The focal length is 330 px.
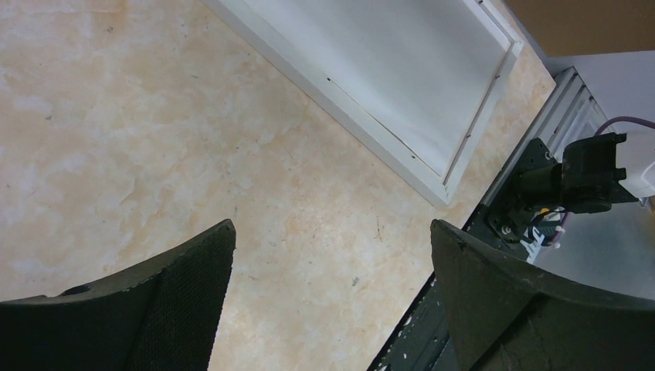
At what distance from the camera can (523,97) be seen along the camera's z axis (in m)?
0.573

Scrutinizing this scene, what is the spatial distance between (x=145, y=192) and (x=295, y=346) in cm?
21.2

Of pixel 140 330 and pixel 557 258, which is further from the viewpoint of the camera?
pixel 557 258

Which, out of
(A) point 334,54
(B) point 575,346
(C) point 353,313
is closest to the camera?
(B) point 575,346

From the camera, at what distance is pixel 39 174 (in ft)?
0.906

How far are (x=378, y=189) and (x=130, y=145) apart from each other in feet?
0.892

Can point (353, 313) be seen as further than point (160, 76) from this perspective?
Yes

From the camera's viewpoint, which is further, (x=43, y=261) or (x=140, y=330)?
(x=43, y=261)

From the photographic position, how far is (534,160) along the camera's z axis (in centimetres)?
54.4

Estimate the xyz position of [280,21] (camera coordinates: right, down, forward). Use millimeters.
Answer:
(-59, -186, 376)

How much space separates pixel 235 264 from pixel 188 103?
169 mm

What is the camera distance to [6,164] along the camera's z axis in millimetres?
268

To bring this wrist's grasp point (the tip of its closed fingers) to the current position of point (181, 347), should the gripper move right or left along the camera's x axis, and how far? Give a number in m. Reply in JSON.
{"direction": "left", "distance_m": 0.043}

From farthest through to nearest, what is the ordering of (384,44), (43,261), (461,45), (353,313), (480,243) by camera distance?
(461,45) → (384,44) → (353,313) → (43,261) → (480,243)

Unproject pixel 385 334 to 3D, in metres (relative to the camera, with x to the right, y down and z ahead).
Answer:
(0.062, 0.175, 0.391)

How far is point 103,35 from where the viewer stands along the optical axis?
31.2 cm

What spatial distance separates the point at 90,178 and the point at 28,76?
0.099 meters

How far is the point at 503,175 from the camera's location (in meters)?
0.516

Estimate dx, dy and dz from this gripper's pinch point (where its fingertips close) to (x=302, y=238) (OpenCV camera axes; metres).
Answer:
(-0.034, 0.038, 0.217)

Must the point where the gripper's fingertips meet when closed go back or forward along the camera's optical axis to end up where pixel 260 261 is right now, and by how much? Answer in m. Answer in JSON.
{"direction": "forward", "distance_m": 0.193}

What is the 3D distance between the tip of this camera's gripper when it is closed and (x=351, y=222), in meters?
0.247

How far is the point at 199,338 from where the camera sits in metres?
0.107

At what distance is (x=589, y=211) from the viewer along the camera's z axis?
423 millimetres

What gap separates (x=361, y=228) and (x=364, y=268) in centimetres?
4.7

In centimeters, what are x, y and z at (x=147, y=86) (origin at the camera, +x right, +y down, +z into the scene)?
(-18.0, -9.6, 32.2)

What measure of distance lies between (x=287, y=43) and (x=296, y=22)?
34 mm

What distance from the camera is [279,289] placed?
34.6 centimetres
